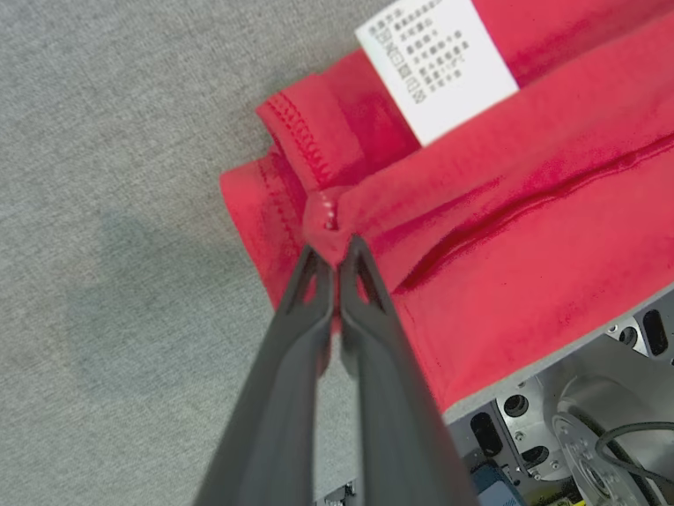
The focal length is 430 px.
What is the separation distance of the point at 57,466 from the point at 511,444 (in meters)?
0.485

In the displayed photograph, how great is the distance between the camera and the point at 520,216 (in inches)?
6.68

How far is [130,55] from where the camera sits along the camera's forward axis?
0.434 feet

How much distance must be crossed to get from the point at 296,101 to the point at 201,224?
55 mm

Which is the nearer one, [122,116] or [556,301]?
[122,116]

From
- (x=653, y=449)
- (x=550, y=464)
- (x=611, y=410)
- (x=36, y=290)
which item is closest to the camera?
(x=36, y=290)

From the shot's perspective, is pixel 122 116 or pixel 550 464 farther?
pixel 550 464

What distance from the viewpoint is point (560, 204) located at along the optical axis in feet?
0.569

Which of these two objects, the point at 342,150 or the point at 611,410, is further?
the point at 611,410

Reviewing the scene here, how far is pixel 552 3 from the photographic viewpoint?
153 mm

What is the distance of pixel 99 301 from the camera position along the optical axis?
15.3cm

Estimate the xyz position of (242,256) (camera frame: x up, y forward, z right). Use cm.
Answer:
(-0.1, 16.0, -3.5)

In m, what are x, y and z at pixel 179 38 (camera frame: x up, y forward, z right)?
(0.070, 0.133, -0.051)

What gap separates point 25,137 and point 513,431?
544 mm

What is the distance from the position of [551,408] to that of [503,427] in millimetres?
61

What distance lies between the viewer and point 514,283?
0.593 feet

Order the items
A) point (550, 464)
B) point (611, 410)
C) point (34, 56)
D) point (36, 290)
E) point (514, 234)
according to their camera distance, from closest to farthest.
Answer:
point (34, 56) → point (36, 290) → point (514, 234) → point (611, 410) → point (550, 464)

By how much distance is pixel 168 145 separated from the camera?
14.2 cm

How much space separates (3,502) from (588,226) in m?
0.268

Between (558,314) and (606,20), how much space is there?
0.121 m

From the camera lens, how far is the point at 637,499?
36.7 centimetres

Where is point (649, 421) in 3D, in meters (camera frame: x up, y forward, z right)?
(-0.137, 0.357, 0.253)

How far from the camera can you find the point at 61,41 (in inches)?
5.01
